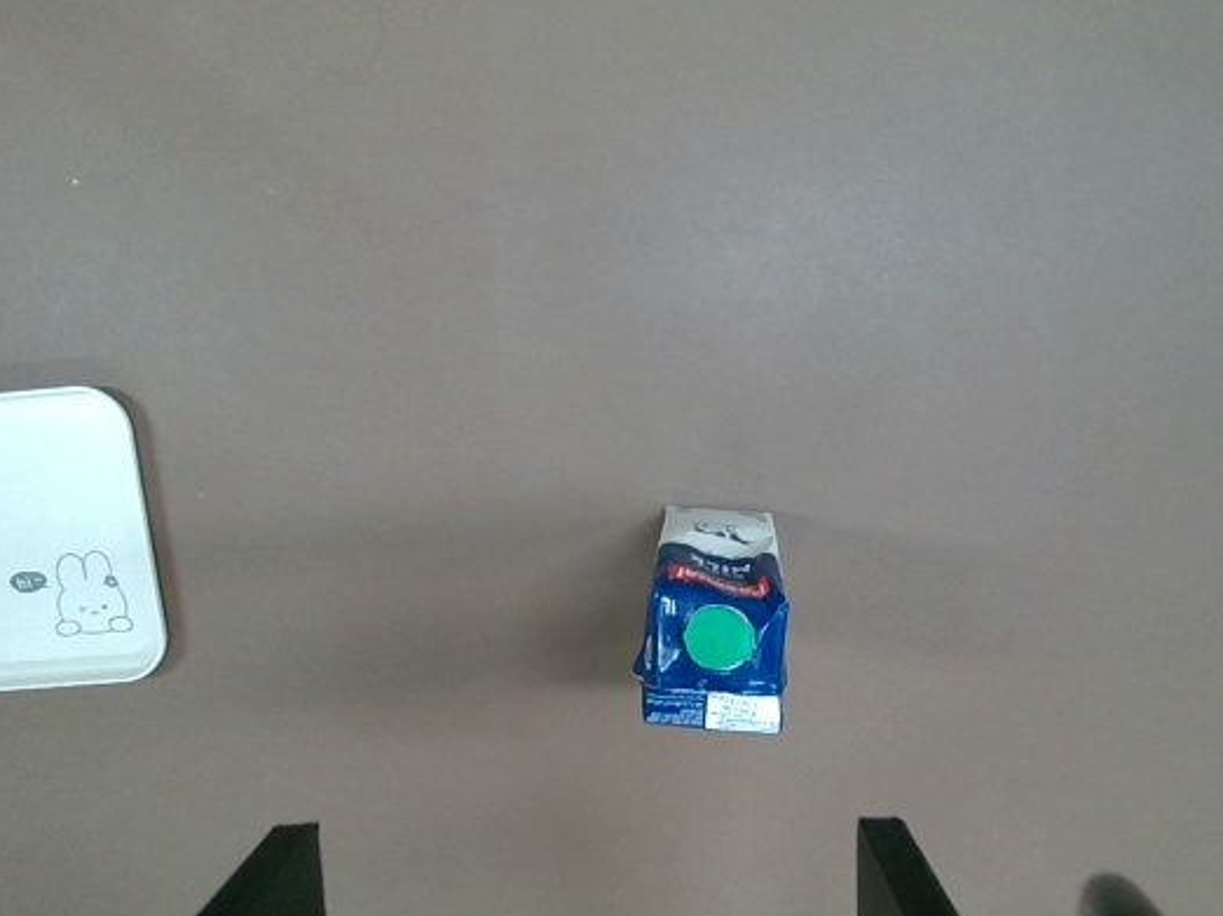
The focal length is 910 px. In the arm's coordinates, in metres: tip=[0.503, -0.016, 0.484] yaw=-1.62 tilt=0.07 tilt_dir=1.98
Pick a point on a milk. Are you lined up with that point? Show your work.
Milk: at (715, 657)
Where the gripper would land: (670, 487)
Offset right in the image ≈ 0.028 m
Offset up in the image ≈ -0.058 m
Image right, in the arm's axes = (cos(yaw), sin(yaw)) = (cos(-1.62), sin(-1.62)) = (-0.049, -0.999)
Image up, in the arm's axes = (-sin(yaw), cos(yaw)) = (0.999, -0.049)
Move = offset right × image right + offset up × image up = 0.028 × (-0.049, -0.999) + (-0.058) × (0.999, -0.049) = (-0.059, -0.025) m
New position = tip + move = (0.503, -0.016) + (-0.059, -0.025) = (0.444, -0.041) m
Length of the move = √((-0.059)² + (-0.025)²) = 0.064 m
Lined up (within 0.02 m)? 0.064 ≥ 0.02, so no
